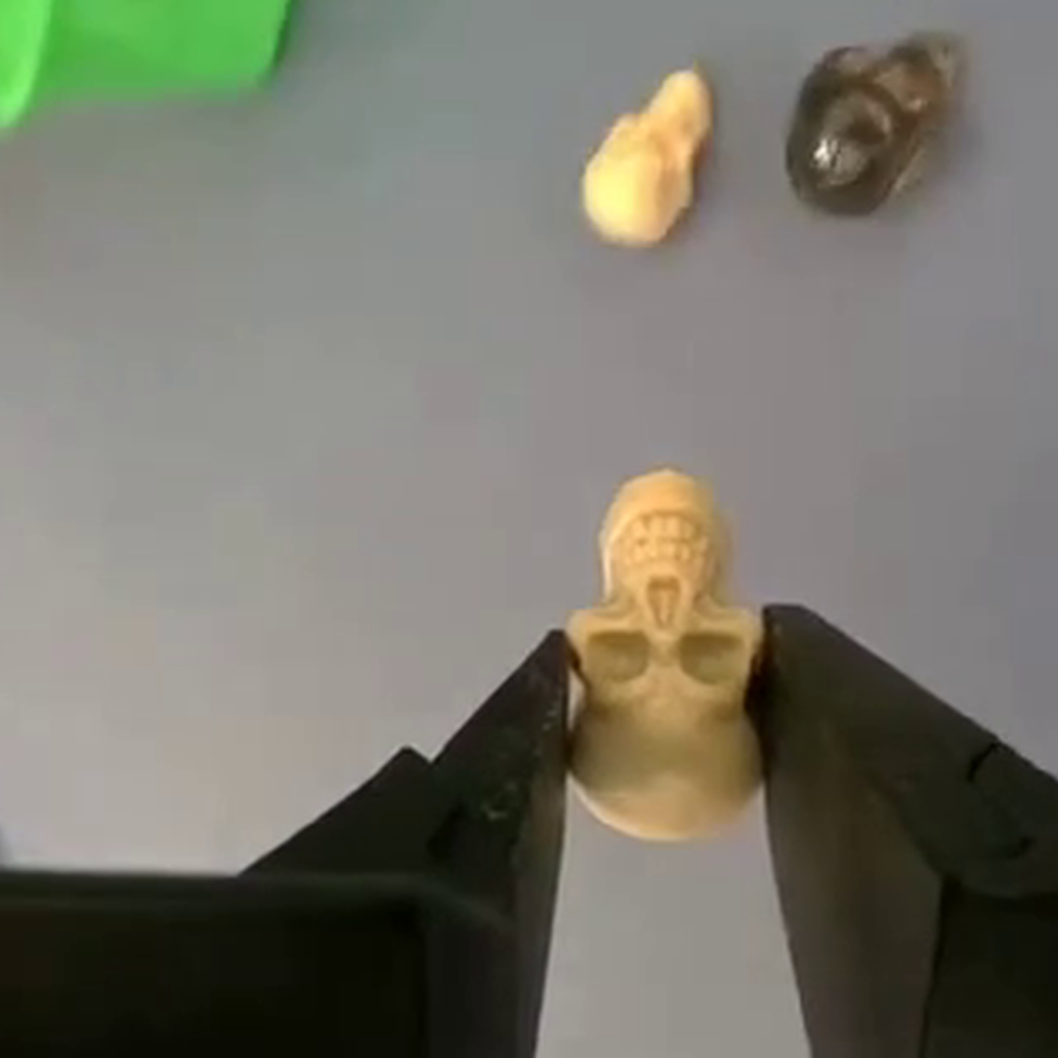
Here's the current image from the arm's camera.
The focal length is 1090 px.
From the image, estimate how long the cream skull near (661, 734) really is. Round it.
The true length of the cream skull near (661, 734), not its pixel size, is 3cm.
